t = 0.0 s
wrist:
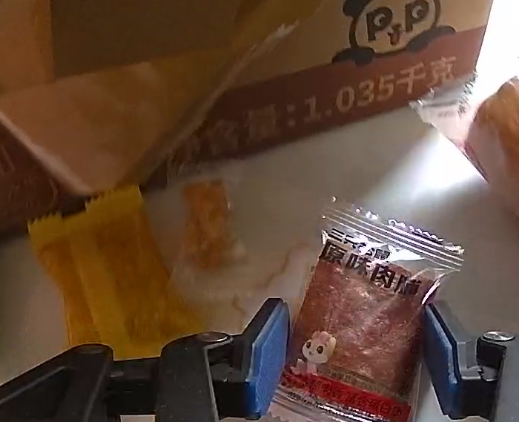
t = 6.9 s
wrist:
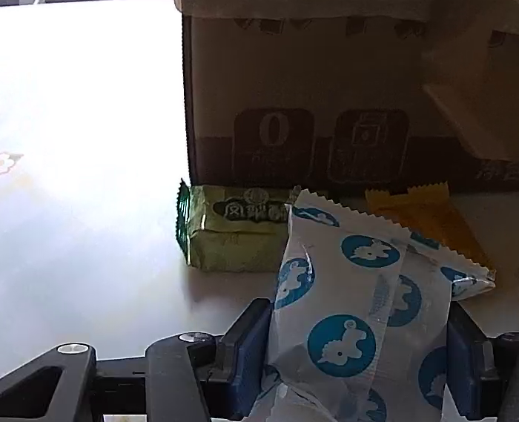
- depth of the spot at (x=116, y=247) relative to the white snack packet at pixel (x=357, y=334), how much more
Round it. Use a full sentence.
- The range offset of the spot at (x=116, y=247) beyond the white snack packet at pixel (x=357, y=334) is 12 centimetres.
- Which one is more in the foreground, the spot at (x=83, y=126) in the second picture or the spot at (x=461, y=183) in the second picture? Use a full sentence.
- Depth-wise, of the spot at (x=83, y=126) in the second picture and the spot at (x=461, y=183) in the second picture, the nearer is the spot at (x=461, y=183) in the second picture.
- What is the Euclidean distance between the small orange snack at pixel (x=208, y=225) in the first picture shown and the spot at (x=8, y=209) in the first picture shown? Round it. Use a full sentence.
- The estimated distance from the spot at (x=8, y=209) in the first picture shown to the small orange snack at pixel (x=208, y=225) in the first picture shown is 6 centimetres.
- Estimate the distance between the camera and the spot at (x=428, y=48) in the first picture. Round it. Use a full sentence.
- From the lens, the spot at (x=428, y=48) in the first picture is about 18 centimetres away.
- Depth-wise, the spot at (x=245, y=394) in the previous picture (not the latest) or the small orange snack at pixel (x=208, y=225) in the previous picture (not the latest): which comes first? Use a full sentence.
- Between the spot at (x=245, y=394) in the previous picture (not the latest) and the small orange snack at pixel (x=208, y=225) in the previous picture (not the latest), the one more in the foreground is the spot at (x=245, y=394) in the previous picture (not the latest).
